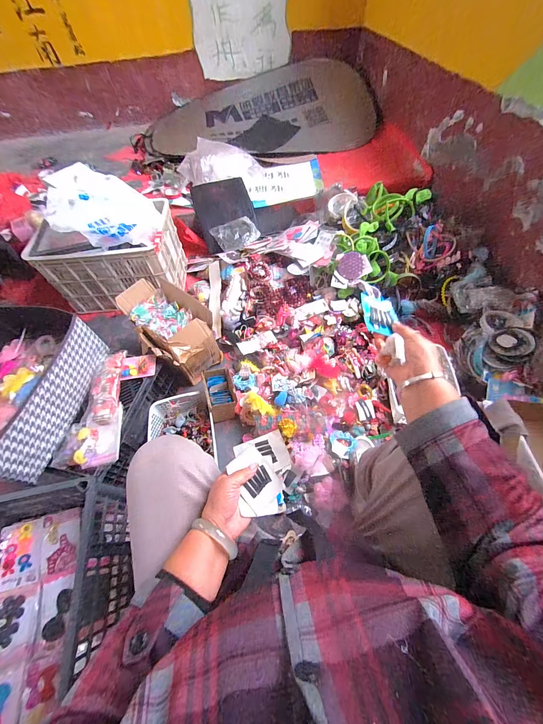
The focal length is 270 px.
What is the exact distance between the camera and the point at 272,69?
1906 mm

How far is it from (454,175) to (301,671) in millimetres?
1781

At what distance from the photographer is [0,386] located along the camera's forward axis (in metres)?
0.738

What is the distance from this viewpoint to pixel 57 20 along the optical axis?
5.036 ft

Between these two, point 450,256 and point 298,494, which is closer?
point 298,494

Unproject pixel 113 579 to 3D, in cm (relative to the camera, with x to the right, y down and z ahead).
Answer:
(-37.6, 51.8, 64.5)

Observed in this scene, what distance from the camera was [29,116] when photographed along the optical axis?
5.834 feet

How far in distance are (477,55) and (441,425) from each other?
67.15 inches

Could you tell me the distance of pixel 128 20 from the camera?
1580 mm

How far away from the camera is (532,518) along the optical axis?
27.6 cm

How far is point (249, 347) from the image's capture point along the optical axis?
1.073 meters

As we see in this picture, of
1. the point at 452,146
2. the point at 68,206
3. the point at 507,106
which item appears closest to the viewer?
the point at 68,206

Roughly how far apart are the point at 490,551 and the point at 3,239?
180.4 centimetres

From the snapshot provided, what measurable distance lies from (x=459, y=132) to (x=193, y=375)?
1.605 metres

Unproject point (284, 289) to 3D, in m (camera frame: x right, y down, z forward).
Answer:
(0.052, -0.300, 1.121)

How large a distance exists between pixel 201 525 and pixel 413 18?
2.385 meters

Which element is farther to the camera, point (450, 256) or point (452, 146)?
point (452, 146)

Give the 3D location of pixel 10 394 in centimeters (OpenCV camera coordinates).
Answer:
(-71.0, 8.9, 73.7)

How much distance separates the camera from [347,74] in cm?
187.9

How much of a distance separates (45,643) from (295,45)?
3.110 m

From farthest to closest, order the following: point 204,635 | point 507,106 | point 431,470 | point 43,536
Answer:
1. point 507,106
2. point 43,536
3. point 431,470
4. point 204,635

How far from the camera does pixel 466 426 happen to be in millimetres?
327

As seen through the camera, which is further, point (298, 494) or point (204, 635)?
point (298, 494)
